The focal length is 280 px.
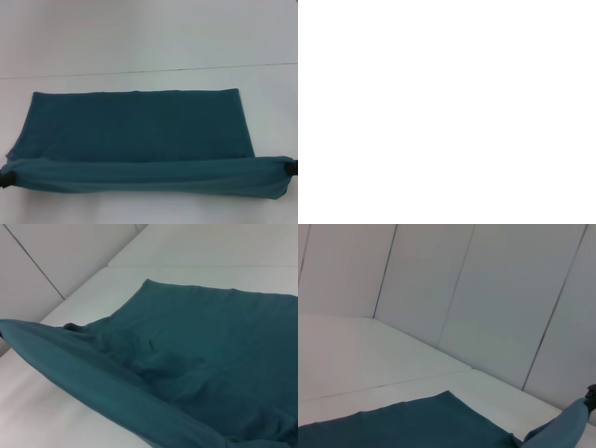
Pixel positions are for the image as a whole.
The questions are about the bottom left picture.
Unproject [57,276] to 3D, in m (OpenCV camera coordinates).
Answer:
(-0.309, -0.197, 0.925)

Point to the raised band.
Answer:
(93, 378)

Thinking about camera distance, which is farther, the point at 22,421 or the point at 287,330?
the point at 22,421

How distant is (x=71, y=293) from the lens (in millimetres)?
963

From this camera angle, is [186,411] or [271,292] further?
[271,292]

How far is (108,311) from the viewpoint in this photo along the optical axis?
0.731m

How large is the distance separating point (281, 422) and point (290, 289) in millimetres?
243

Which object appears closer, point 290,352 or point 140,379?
point 290,352

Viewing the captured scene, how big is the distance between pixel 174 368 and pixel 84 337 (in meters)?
0.236

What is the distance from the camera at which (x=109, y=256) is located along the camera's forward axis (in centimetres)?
102.8

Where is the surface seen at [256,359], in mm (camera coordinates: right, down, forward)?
(148, 32, 401)

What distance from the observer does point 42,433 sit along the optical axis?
1.687ft

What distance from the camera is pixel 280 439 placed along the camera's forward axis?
1.020 ft

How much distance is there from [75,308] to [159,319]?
36.1 cm

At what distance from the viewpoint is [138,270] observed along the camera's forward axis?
831 millimetres

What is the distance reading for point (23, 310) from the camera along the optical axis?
34.80 inches

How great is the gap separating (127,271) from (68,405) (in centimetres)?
46.9

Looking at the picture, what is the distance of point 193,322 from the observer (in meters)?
0.526
